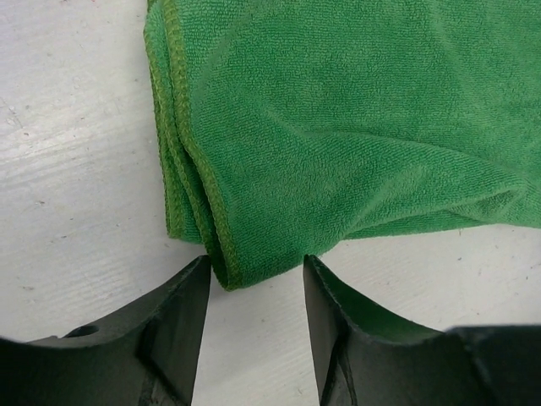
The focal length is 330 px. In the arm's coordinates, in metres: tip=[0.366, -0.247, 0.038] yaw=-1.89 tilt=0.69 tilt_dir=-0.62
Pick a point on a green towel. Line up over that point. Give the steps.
Green towel: at (319, 123)
Where the gripper would land: (257, 260)
Gap right in the picture ~ 0.033 m
Gap up in the picture ~ 0.062 m
Picture right, in the arm's axes = (cos(yaw), sin(yaw)) = (cos(-1.89), sin(-1.89)) = (-0.314, -0.949)
Picture up, in the arm's axes = (-sin(yaw), cos(yaw)) = (0.949, -0.314)
Move = gap right * picture right + gap up * picture up = 0.033 * (-0.314, -0.949) + 0.062 * (0.949, -0.314) = (0.048, -0.051) m
Target = tip + move = (0.366, -0.247) + (0.048, -0.051) = (0.414, -0.298) m
Length of the move = sqrt(0.048**2 + (-0.051)**2) = 0.070 m
Lined up before moving (within 0.02 m)? 0.070 >= 0.02, so no
